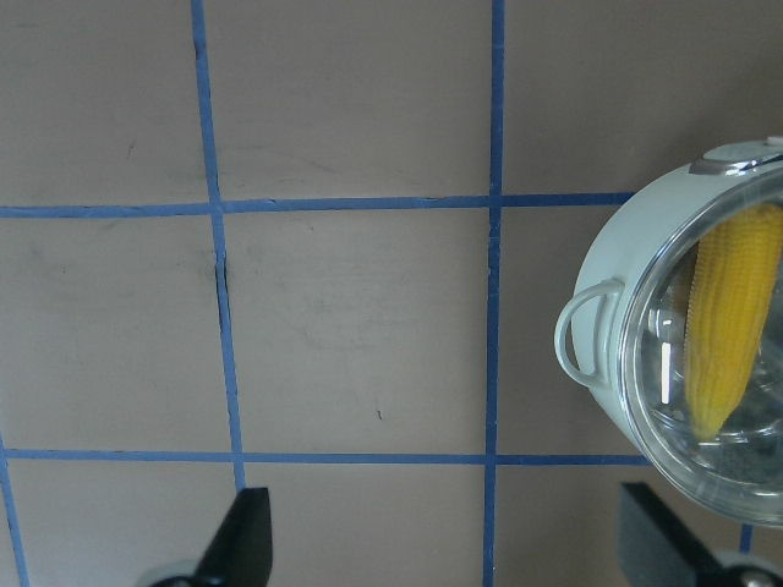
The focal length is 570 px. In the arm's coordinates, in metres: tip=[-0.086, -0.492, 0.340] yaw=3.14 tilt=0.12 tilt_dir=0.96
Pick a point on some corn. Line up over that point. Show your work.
Corn: at (738, 257)
Spot straight below the gripper: (436, 280)
Gap right in the image ~ 0.205 m
Gap up in the image ~ 0.033 m
Image right, in the arm's axes = (cos(yaw), sin(yaw)) = (cos(3.14), sin(3.14)) = (-1.000, 0.002)
Image up, in the arm's axes = (-sin(yaw), cos(yaw)) = (-0.002, -1.000)
Move = gap right * image right + gap up * image up = 0.205 * (-1.000, 0.002) + 0.033 * (-0.002, -1.000) = (-0.205, -0.033) m
Goal = tip + move = (-0.086, -0.492) + (-0.205, -0.033) = (-0.291, -0.525) m
Length of the move = sqrt((-0.205)**2 + (-0.033)**2) = 0.208 m
Lined up before the move (within 0.02 m)? 0.208 >= 0.02, so no
